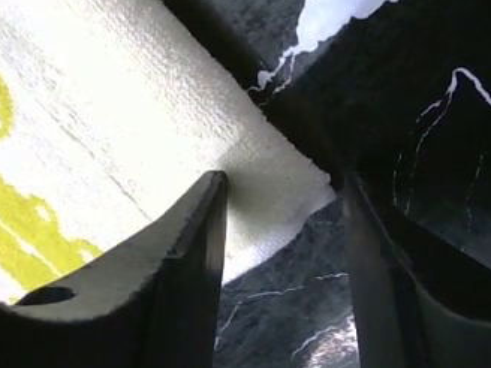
What side-to-side motion aligns the claw with the towel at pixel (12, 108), in centimetres? Answer in a sentence.
Answer:
That's 8.7 cm to the left.
If the end effector travels 2 cm straight along where it's pointed, does it stop short of the towel? Reply YES or NO.
Answer:
YES.
